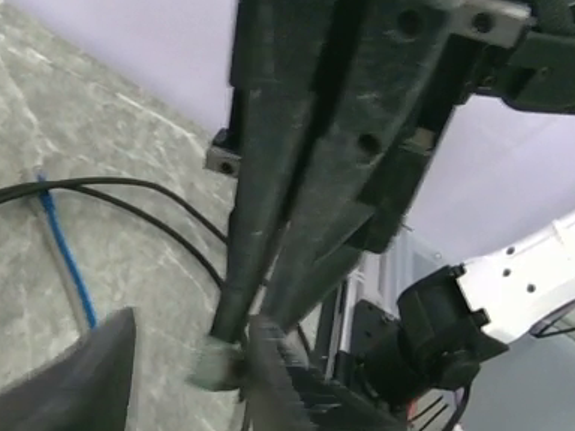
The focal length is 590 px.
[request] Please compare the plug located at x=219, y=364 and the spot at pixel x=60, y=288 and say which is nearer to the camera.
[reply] The plug located at x=219, y=364 is closest.
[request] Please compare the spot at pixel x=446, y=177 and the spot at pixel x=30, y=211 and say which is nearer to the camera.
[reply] The spot at pixel x=30, y=211 is closest.
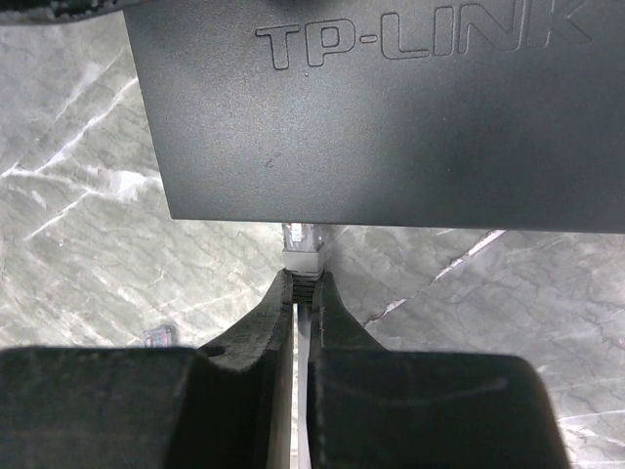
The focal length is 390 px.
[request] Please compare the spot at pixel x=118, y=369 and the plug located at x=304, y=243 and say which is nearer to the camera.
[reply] The spot at pixel x=118, y=369 is closest.
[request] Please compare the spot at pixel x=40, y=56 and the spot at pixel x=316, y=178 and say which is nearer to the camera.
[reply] The spot at pixel x=316, y=178 is closest.
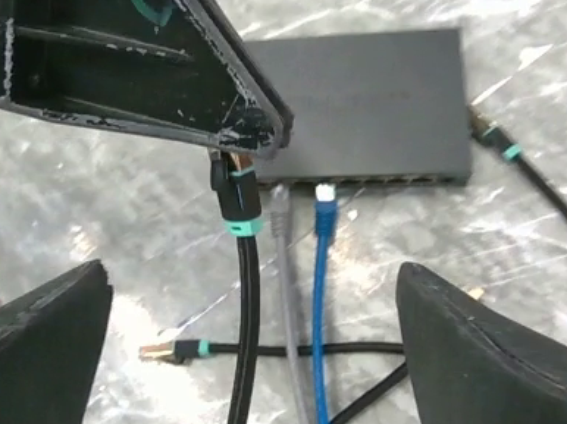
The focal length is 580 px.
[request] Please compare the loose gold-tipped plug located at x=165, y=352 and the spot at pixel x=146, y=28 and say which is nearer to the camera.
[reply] The spot at pixel x=146, y=28 is closest.
